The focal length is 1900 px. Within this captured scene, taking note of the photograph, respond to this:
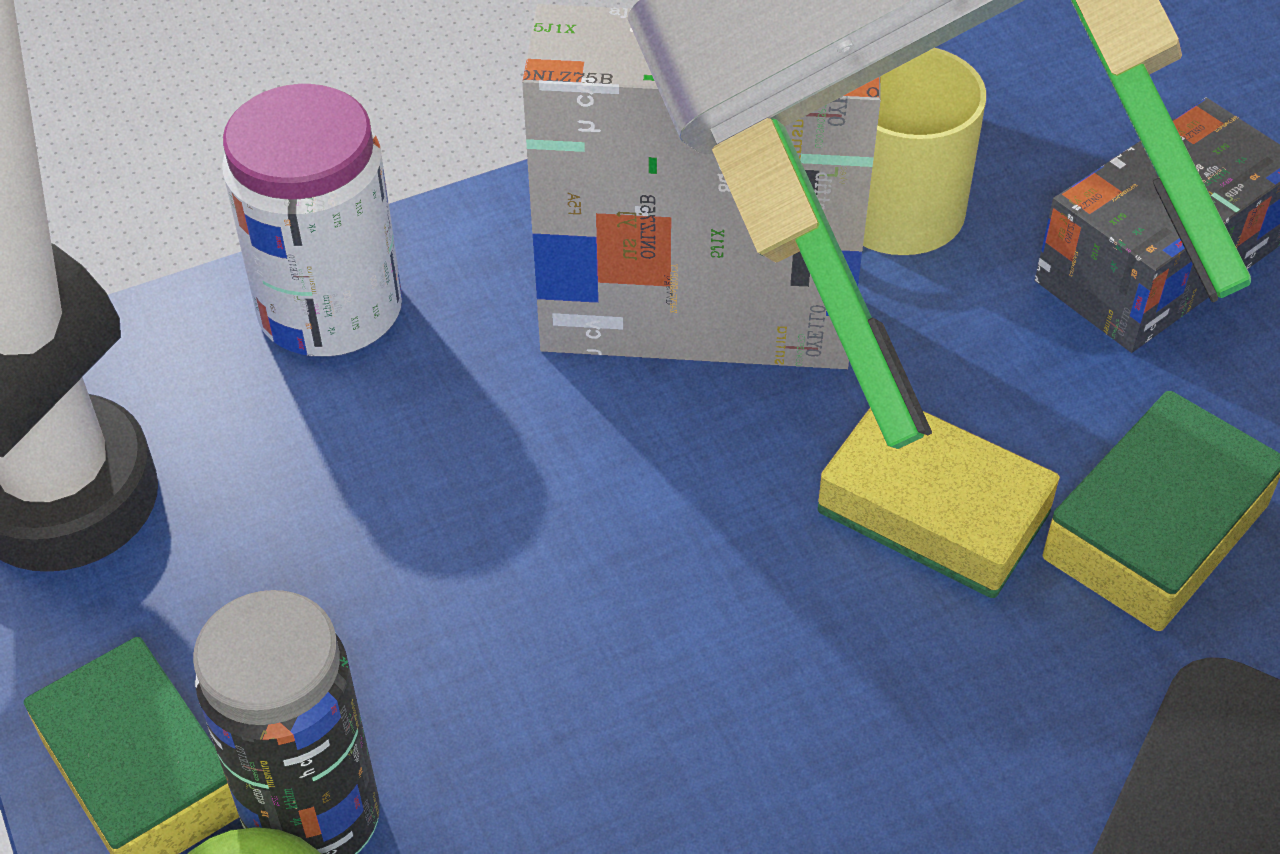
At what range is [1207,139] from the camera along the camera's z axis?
3.431 ft

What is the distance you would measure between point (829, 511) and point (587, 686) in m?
0.156

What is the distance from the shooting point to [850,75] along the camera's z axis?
0.562m

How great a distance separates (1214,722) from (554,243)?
0.396m

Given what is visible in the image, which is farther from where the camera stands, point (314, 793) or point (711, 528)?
point (711, 528)

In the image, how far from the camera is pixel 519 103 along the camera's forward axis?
220.3cm

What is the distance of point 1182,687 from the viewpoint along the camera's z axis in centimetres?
88.7

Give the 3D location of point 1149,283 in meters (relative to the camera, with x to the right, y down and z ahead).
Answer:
(0.266, -0.075, 0.992)

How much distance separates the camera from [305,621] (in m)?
0.755

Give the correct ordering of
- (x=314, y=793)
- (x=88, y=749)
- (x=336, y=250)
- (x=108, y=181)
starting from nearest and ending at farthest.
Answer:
(x=314, y=793) → (x=88, y=749) → (x=336, y=250) → (x=108, y=181)

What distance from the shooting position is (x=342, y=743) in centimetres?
77.6

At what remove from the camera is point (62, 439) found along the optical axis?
2.964 feet

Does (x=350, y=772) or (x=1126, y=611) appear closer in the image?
(x=350, y=772)

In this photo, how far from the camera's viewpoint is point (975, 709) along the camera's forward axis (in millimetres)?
892

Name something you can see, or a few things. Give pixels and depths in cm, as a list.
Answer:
- sponge (1162, 509): 91.8 cm

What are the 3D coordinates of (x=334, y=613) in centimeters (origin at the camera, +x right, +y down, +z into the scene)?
(-14.9, 9.1, 92.8)

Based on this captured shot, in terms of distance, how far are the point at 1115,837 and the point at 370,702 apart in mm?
346

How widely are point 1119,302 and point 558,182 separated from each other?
0.313 metres
